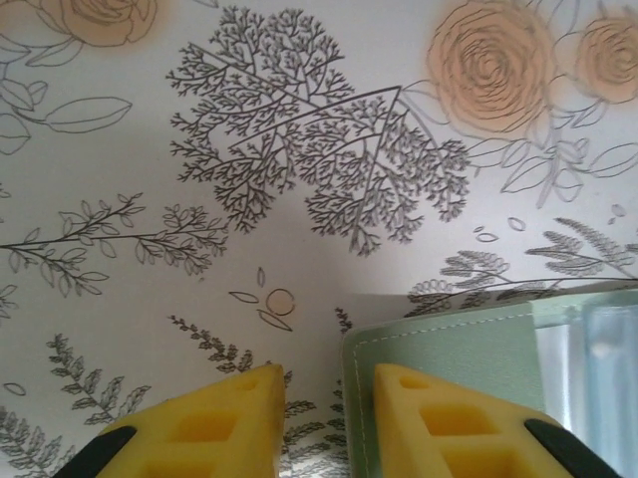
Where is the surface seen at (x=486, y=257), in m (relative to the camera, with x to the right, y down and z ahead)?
(0.048, 0.005, 0.112)

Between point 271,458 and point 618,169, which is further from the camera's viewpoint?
point 618,169

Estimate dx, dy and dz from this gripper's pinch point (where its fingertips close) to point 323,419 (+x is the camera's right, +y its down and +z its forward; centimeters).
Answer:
(-0.2, 1.5, 1.2)

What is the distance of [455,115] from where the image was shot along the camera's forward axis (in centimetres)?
11.1

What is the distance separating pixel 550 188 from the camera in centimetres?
11.5

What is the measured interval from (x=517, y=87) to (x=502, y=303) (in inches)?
2.51

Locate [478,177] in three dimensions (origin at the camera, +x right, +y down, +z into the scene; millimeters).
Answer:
(45, -18, 112)

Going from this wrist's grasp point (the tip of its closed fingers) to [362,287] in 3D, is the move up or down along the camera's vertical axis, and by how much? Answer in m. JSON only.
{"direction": "up", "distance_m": 0.021}

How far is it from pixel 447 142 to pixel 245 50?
2.39 inches

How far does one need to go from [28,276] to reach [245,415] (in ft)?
0.230

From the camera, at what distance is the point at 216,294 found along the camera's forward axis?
10.1 cm

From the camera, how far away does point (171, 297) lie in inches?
3.93

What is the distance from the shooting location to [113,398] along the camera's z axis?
98 mm

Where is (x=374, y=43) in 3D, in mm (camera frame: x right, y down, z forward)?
(14, -54, 107)

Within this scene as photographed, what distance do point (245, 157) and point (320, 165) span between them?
2.0cm

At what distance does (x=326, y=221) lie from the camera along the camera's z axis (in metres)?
0.105

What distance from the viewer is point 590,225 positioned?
0.117 metres

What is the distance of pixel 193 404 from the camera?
7.0 centimetres

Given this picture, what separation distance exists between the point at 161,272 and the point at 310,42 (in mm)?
73

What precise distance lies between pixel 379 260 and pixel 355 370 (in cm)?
3.0

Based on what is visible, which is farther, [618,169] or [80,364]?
[618,169]

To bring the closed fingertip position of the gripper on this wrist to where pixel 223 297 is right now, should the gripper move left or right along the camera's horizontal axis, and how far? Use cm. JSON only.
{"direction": "left", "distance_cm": 2.8}

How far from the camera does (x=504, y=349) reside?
0.358 feet

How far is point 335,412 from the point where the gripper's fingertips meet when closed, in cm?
1.8
